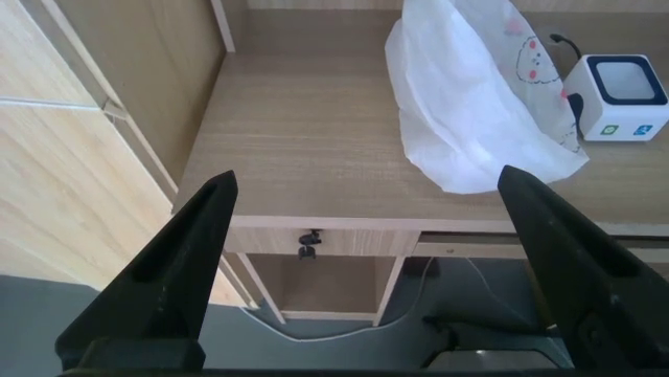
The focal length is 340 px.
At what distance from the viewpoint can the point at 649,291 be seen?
75mm

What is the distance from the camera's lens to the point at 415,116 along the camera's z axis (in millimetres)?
456

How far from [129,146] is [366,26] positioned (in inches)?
18.32

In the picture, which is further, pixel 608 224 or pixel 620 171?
pixel 620 171

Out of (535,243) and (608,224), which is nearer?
(535,243)

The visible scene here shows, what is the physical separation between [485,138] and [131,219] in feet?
1.84

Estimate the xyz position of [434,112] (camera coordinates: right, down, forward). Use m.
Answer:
(0.121, -0.104, 0.419)

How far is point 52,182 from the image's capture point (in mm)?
509

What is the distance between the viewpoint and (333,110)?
1.699 feet

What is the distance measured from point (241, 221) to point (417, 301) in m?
0.80

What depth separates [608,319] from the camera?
0.252 feet

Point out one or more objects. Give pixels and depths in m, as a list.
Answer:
- bag (476, 100): 0.389 m

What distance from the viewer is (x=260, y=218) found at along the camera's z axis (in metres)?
0.42

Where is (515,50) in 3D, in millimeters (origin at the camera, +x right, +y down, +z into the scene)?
(273, -222, 518)

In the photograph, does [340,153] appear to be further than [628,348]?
Yes

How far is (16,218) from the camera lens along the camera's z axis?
2.124 ft

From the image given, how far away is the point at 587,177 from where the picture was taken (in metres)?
0.45

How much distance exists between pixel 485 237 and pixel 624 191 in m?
0.18
